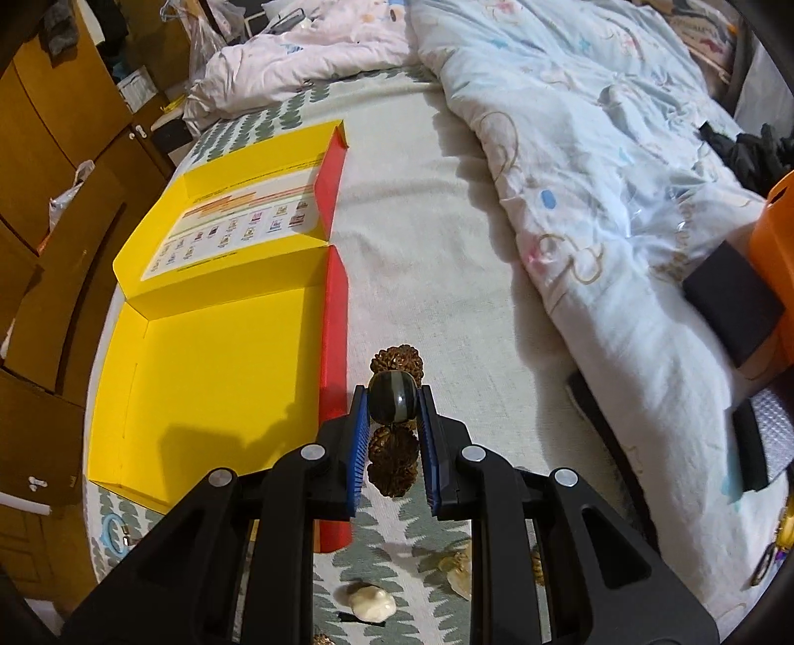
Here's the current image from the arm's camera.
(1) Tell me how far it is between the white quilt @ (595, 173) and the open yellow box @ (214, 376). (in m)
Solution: They're about 0.460 metres apart.
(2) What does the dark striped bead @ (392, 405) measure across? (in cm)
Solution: Just about 1.8 centimetres.
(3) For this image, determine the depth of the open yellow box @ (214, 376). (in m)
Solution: Looks like 0.283 metres.
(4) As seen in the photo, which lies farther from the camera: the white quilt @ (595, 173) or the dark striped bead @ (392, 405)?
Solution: The white quilt is the farther one.
